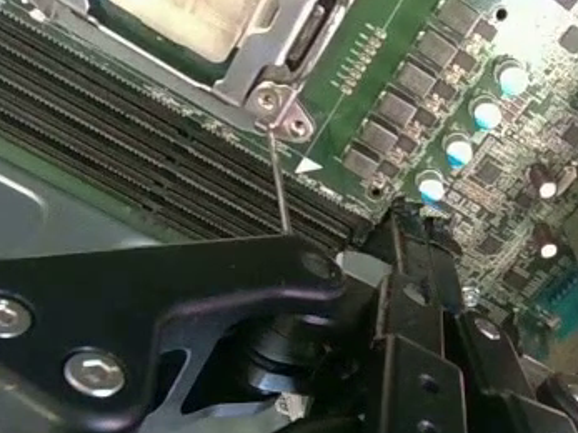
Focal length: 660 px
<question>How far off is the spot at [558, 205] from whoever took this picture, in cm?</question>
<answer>About 20.9cm</answer>
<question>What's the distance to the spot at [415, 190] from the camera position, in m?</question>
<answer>About 0.215m</answer>
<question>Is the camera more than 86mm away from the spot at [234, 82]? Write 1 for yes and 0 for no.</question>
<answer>1</answer>
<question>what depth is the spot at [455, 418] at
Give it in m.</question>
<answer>About 0.083m</answer>
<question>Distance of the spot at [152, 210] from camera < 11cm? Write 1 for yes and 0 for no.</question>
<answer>0</answer>
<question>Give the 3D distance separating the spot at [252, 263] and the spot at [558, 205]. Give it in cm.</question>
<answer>About 14.2cm</answer>
